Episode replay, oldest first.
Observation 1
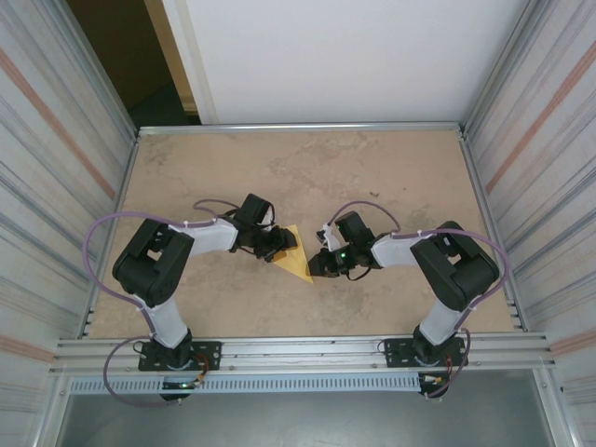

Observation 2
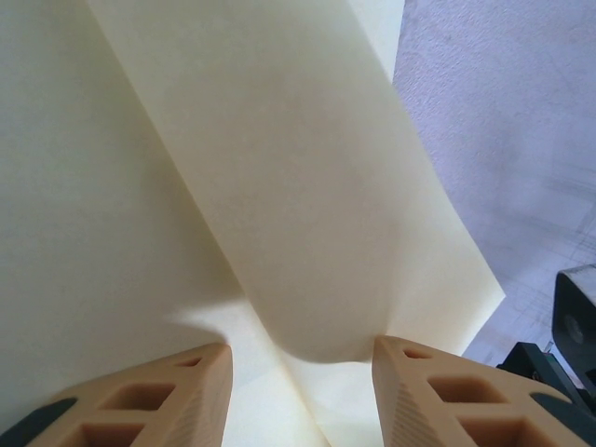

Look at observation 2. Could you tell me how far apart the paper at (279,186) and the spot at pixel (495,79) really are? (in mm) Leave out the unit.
98
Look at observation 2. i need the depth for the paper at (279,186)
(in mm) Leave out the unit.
79
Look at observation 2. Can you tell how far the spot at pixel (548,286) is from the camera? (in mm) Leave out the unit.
353
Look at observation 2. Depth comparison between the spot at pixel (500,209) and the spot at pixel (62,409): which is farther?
spot at pixel (500,209)
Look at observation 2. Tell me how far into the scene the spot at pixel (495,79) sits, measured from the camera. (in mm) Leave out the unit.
126
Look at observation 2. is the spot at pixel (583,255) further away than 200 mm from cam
yep
